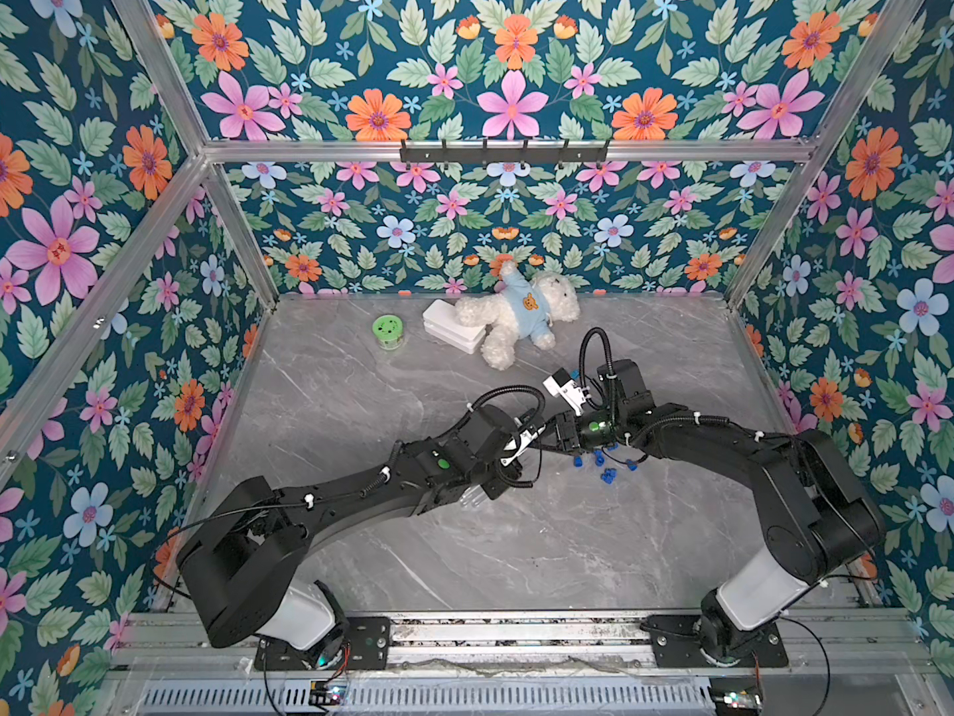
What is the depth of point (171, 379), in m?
0.900
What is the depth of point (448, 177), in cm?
101.7
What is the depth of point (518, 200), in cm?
106.0
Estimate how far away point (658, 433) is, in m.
0.676
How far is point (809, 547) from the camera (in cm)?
46.1
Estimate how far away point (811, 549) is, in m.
0.460
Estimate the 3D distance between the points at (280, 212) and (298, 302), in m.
0.247
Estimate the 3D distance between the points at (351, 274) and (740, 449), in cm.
95.2
